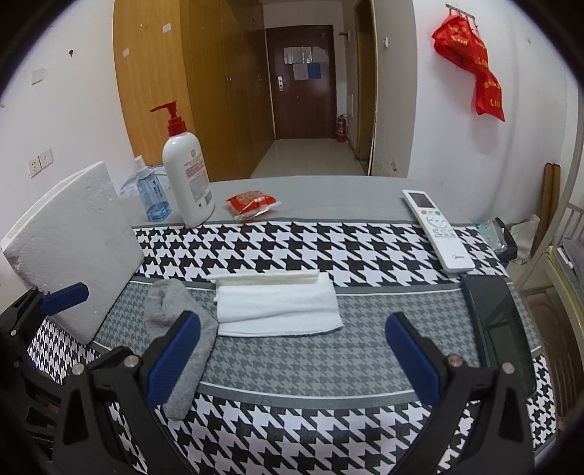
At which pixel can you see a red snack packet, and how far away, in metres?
(252,204), 0.323 metres

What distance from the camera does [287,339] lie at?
0.189 metres

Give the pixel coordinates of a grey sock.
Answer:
(204, 342)

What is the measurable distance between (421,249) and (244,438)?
28.8 cm

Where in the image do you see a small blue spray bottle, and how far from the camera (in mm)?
[150, 193], 335 mm

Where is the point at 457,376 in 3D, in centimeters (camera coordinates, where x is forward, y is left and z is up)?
(5.3, -5.8, -4.5)

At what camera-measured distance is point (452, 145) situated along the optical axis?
0.934 meters

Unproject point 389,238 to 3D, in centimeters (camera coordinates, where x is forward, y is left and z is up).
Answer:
(28.2, -13.1, 1.4)

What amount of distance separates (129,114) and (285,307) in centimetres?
172.9

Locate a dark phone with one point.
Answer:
(500, 325)

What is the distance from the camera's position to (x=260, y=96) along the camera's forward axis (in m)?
2.490

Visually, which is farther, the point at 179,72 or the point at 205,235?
the point at 179,72

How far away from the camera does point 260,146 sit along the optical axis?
2673 millimetres

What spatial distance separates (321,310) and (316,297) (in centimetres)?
1.3

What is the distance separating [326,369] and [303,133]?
12.562ft

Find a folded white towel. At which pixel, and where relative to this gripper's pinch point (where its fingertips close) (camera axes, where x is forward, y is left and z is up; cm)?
[277, 307], offset (7.7, 1.5, -1.8)

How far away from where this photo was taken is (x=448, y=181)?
1084 mm

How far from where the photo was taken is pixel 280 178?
0.442 meters

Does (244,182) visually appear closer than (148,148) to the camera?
Yes

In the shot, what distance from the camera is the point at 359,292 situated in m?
0.222

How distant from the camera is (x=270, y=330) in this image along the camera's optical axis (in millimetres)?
192

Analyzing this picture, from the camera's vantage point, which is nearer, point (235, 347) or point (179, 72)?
point (235, 347)

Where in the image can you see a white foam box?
(69, 248)
